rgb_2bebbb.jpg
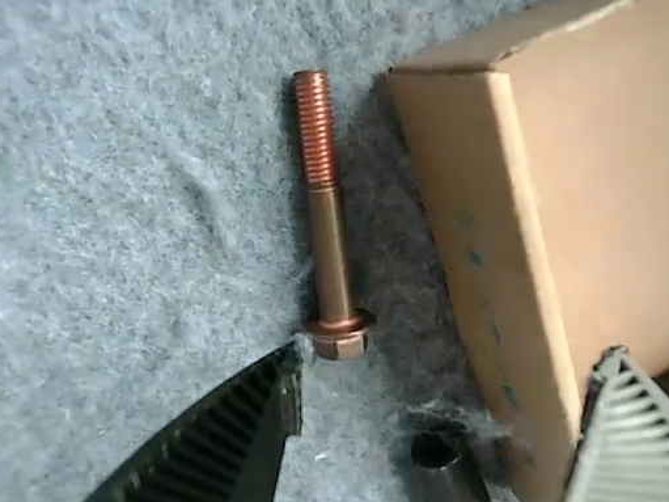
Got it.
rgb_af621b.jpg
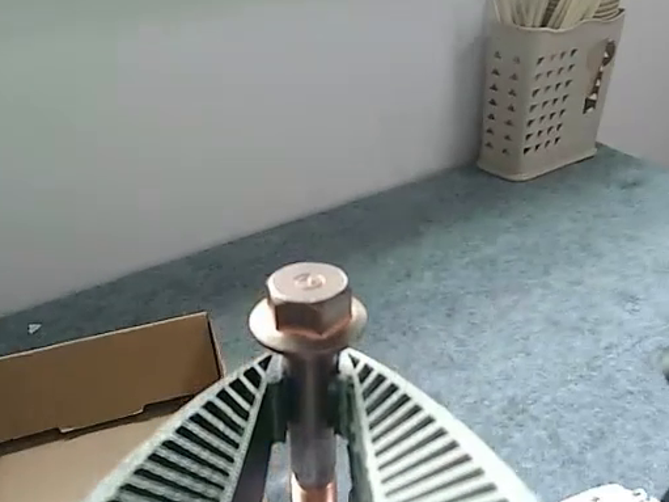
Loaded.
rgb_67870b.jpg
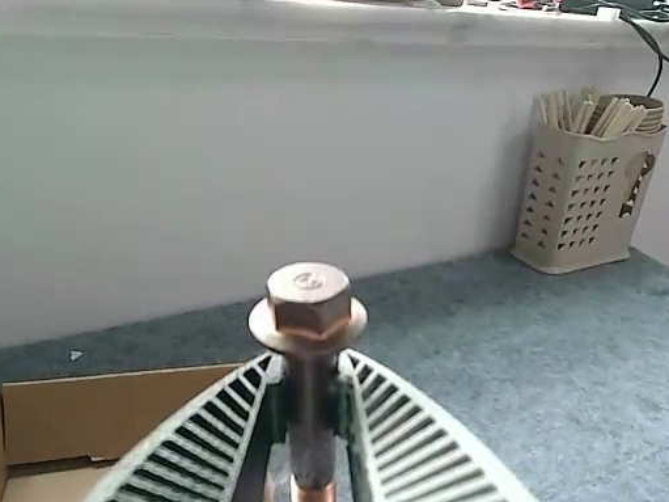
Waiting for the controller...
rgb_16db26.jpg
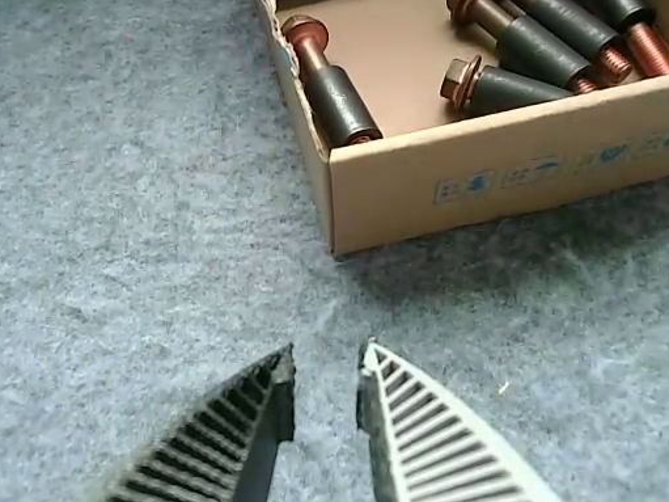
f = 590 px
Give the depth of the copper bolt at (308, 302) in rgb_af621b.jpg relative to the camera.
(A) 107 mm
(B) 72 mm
A

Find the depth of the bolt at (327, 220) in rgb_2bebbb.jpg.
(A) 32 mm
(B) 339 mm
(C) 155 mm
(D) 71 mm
C

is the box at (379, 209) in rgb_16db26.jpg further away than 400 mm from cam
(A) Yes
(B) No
B

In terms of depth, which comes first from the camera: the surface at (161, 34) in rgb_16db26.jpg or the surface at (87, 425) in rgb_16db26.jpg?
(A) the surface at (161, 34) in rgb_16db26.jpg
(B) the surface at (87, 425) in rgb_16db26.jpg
B

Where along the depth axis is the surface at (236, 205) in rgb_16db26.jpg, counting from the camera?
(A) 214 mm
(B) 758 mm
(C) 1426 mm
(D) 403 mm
A

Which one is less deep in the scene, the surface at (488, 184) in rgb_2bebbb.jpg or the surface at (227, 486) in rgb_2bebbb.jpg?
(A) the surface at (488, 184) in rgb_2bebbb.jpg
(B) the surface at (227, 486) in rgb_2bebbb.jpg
B

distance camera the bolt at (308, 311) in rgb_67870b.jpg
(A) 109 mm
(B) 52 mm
A

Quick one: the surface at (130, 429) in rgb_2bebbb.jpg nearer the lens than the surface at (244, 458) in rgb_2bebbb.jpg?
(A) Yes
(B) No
B

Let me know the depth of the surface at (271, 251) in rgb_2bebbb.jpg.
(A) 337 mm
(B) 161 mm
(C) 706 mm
B

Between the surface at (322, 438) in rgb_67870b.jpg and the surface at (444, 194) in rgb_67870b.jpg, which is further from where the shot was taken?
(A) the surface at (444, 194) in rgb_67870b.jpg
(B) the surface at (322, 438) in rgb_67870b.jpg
A

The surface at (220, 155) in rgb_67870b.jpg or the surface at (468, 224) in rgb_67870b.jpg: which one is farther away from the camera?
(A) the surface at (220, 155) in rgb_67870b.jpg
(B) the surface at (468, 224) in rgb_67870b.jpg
B

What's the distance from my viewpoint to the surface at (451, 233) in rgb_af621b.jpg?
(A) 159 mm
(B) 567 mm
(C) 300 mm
B

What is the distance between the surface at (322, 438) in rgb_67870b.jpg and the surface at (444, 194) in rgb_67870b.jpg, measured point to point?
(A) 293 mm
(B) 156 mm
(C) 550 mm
C

